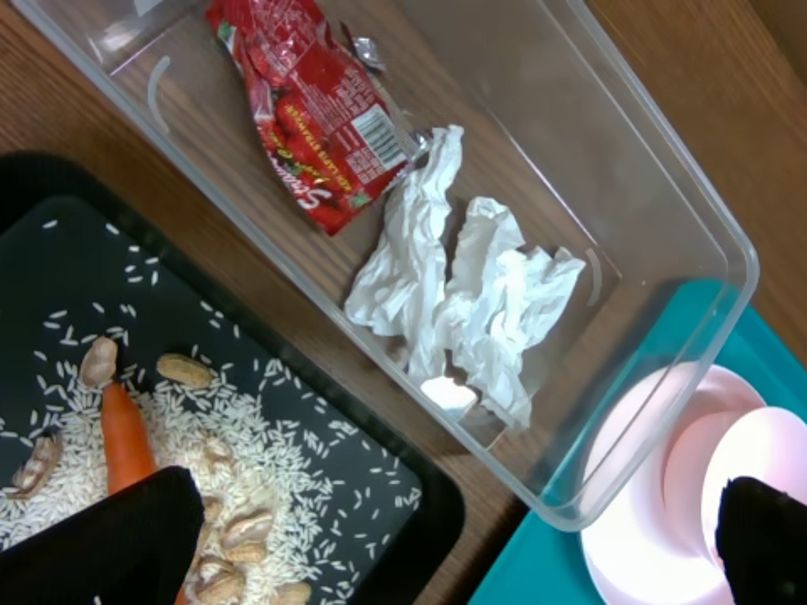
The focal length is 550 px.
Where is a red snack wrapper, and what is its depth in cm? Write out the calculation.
Location: (327, 128)
Edges: (257, 125), (365, 71)
Size in pixels = √((365 − 257)² + (125 − 71)²) = 121 px
True size ≈ 6.2 cm
Distance from the camera = focal length × true size ÷ size in pixels = 550 × 6.2 ÷ 121 = 28.2 cm
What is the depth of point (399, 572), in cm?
31.0
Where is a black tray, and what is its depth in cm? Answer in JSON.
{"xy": [27, 190], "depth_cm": 24.8}
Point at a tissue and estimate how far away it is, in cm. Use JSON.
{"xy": [397, 293], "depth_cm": 29.7}
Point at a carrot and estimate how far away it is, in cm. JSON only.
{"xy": [128, 454], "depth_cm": 24.4}
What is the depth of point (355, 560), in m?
0.303
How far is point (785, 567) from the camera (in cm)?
7.7
